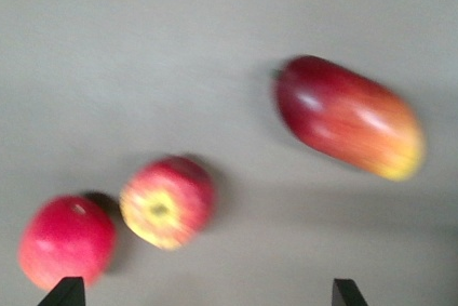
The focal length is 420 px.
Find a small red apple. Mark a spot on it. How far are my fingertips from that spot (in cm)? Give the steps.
Where the fingertips would meet: at (208, 300), depth ≈ 16.4 cm
Small red apple: at (69, 239), depth ≈ 32.6 cm
Ahead = object depth − fingertip depth = 32.6 − 16.4 = 16.2 cm
Right of the fingertips ≈ -11.8 cm
Down from the fingertips ≈ 1.4 cm
Total distance = √(ahead² + right² + down²) = √(16.2² + (-11.8)² + 1.4²) = 20.1 cm
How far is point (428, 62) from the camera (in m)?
0.329
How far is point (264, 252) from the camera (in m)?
0.369
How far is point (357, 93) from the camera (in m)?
0.287
